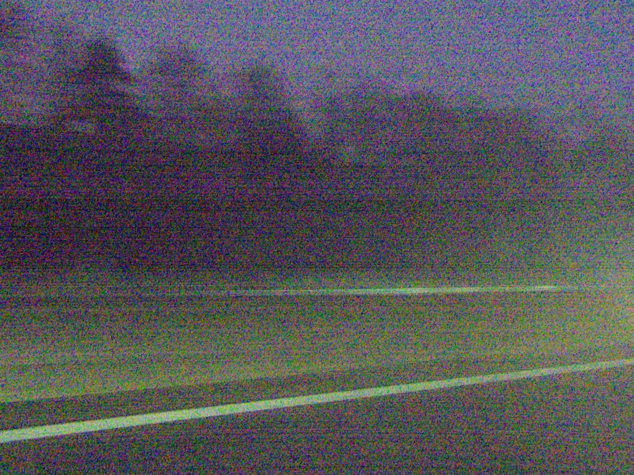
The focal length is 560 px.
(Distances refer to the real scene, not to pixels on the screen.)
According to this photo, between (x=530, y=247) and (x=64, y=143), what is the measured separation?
3607 cm

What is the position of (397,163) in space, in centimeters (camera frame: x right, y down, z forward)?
(768, -671, 5246)

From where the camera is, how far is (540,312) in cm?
904

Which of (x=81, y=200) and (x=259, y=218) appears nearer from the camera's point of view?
(x=81, y=200)

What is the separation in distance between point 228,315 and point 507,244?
41058 millimetres

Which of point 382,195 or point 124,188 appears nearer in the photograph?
point 124,188

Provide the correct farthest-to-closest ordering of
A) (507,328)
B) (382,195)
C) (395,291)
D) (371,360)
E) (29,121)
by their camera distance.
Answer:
(382,195)
(29,121)
(507,328)
(395,291)
(371,360)

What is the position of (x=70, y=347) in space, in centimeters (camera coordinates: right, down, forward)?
(-257, 111, 597)

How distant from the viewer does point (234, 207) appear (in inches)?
1496

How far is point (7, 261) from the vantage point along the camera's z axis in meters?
26.7

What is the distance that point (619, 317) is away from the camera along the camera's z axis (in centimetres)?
990

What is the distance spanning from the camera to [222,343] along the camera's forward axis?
261 inches

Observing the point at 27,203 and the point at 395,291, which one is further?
the point at 27,203

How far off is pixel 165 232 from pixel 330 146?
13031 mm

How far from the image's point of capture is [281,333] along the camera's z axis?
7.00 m

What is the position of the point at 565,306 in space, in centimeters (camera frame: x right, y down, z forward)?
(428, 114, 934)

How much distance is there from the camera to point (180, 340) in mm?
6434

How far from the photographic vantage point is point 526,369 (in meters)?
6.99

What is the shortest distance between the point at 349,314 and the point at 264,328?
1.22 m

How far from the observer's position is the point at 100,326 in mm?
6077

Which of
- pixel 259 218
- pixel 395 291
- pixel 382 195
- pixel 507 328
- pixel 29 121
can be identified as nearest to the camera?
pixel 395 291

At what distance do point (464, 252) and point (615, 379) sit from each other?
36647 millimetres

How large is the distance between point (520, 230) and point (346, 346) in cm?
4416
